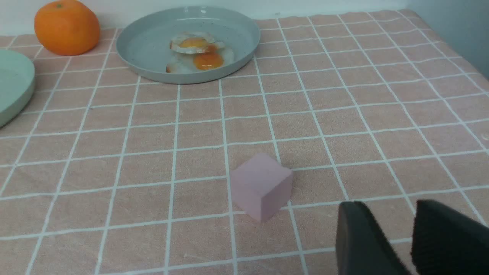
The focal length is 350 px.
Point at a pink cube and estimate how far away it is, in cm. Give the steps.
Location: (260, 178)
Opposite edges: (238, 166), (284, 204)
Size in the image = √((284 - 238)² + (204 - 166)²) = 60 px
Physical size ≈ 4.8 cm
Depth = focal length × physical size / size in the image = 350 × 4.8 / 60 = 28.0 cm
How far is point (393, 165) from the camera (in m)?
0.312
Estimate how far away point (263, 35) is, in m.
0.495
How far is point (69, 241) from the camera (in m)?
0.262
